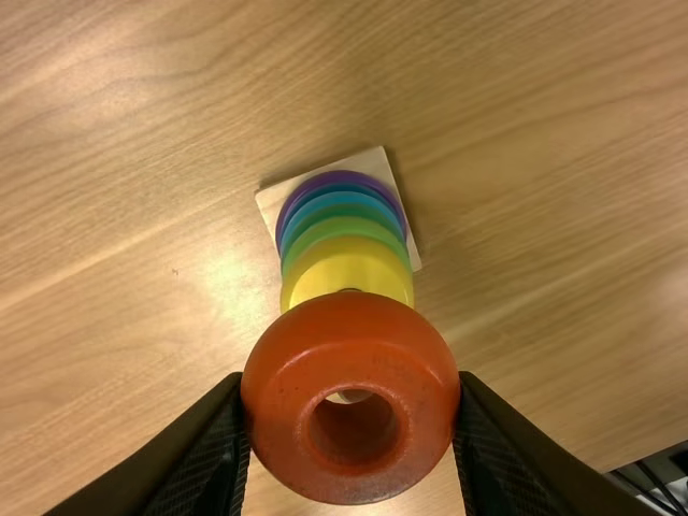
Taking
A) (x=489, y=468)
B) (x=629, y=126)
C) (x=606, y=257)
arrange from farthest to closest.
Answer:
1. (x=606, y=257)
2. (x=629, y=126)
3. (x=489, y=468)

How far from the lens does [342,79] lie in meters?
0.256

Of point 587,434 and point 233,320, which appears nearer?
point 233,320

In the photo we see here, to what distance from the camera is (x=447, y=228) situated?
288 mm

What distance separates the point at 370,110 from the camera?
0.263 metres

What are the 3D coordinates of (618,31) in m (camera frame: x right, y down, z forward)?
(0.169, -0.140, 0.260)

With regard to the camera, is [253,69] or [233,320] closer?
[253,69]

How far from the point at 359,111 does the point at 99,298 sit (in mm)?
214

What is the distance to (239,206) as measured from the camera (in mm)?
274

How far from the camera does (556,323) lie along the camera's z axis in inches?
12.37

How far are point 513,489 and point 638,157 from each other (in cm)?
29.6

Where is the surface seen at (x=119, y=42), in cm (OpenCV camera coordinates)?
(-13.2, -12.4, 24.2)

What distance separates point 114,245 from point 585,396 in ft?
1.210

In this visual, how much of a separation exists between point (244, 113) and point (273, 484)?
282 millimetres

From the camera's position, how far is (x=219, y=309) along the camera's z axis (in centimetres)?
29.2

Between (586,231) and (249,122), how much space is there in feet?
0.792

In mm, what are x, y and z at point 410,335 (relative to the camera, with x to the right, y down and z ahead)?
(12, 16, 84)

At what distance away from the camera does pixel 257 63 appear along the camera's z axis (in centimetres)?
25.0

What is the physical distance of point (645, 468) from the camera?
36.0 cm

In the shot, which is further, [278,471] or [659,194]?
[659,194]

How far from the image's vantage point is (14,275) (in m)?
0.275

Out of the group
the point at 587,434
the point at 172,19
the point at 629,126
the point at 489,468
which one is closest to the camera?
the point at 489,468
